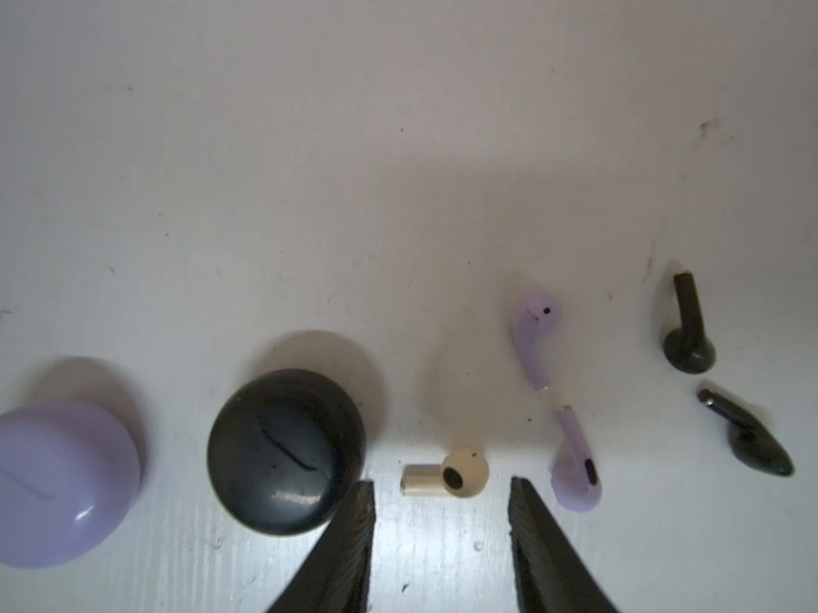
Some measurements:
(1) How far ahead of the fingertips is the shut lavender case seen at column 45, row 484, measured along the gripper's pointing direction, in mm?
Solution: 11 mm.
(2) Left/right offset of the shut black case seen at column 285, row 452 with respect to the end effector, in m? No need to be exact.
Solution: 0.05 m left.
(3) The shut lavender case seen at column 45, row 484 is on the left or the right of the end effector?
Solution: Left.
